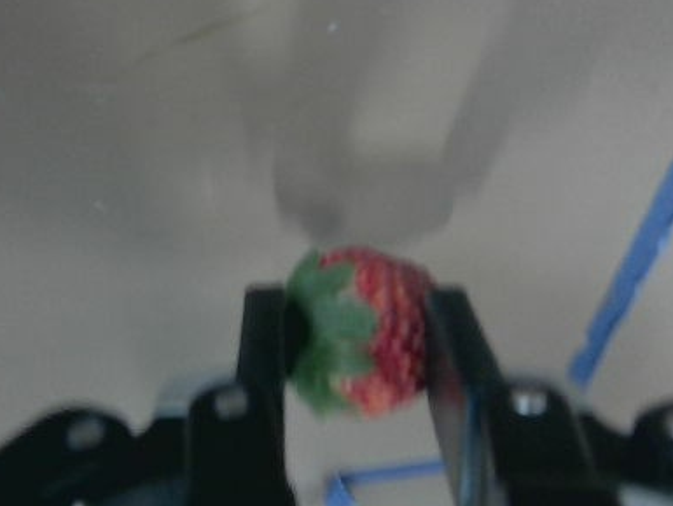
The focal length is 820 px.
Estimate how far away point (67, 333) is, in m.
0.181
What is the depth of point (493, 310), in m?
0.206
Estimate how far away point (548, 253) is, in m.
0.193
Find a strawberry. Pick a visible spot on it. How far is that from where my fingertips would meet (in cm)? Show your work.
Where the fingertips would meet: at (357, 340), depth ≈ 15.9 cm
Strawberry: at (360, 296), depth ≈ 15.0 cm
Ahead = object depth - fingertip depth = 15.0 - 15.9 = -0.9 cm
Right of the fingertips ≈ 0.0 cm
Down from the fingertips ≈ -1.0 cm
Distance = √(ahead² + right² + down²) = √((-0.9)² + 0.0² + (-1.0)²) = 1.3 cm
